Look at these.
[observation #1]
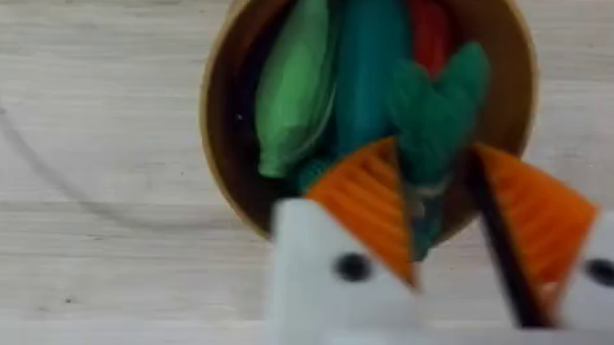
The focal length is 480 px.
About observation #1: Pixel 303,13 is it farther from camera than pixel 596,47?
No.
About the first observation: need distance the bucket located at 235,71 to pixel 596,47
228 mm.
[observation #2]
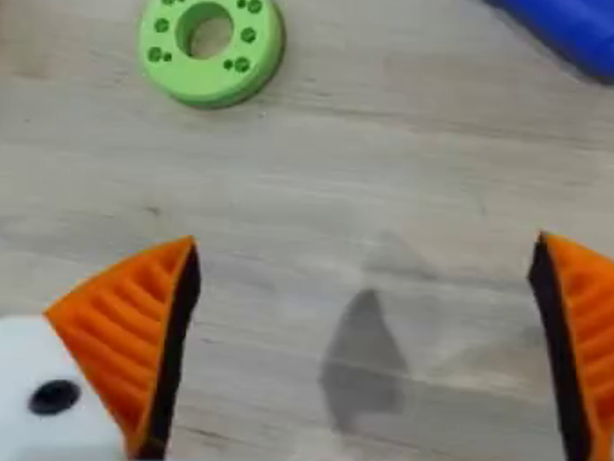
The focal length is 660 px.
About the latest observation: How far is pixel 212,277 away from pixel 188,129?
96 mm.
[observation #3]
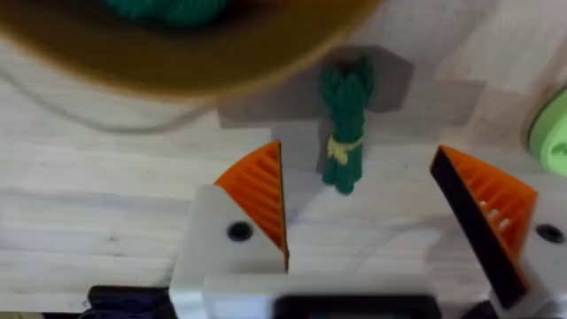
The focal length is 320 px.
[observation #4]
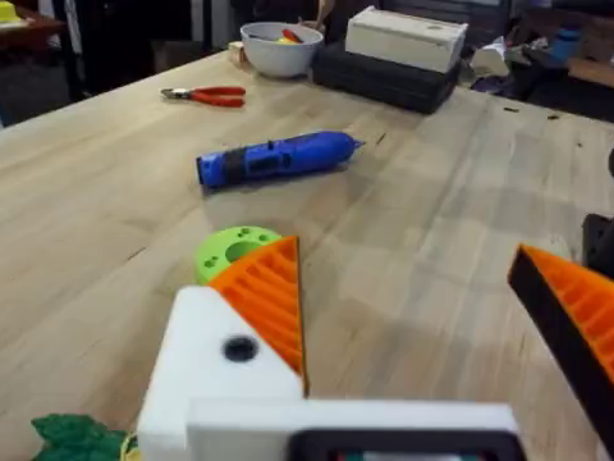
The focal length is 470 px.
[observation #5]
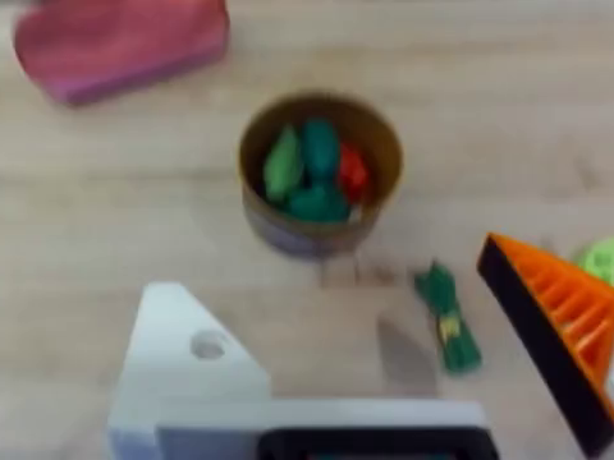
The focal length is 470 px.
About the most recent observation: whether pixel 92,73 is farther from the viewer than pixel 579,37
No.
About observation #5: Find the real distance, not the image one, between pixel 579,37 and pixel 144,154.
571 mm.
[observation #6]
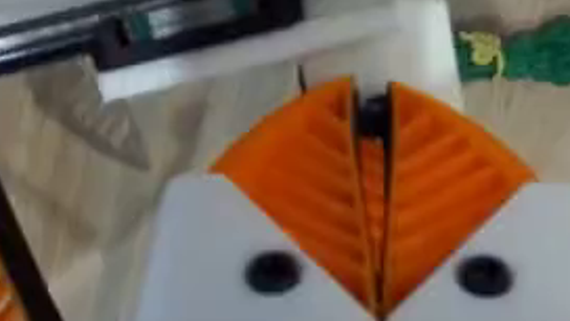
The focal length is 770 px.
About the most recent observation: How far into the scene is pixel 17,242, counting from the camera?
231 mm.
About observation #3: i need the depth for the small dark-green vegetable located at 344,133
224 mm.
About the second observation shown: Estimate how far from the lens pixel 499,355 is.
364 mm.
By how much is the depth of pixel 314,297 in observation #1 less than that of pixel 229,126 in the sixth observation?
287 mm.
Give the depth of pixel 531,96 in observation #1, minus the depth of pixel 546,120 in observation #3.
-31 mm.
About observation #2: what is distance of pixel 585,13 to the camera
337 mm.
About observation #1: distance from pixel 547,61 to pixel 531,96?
118 mm.
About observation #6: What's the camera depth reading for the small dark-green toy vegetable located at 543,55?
357 mm.
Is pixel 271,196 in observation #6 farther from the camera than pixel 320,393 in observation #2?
No.
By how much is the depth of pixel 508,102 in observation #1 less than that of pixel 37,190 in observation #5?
253 mm.
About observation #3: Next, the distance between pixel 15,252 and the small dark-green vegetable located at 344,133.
314 mm.
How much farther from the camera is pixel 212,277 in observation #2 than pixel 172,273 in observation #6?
262 mm.
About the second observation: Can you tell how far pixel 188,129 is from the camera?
426 mm.
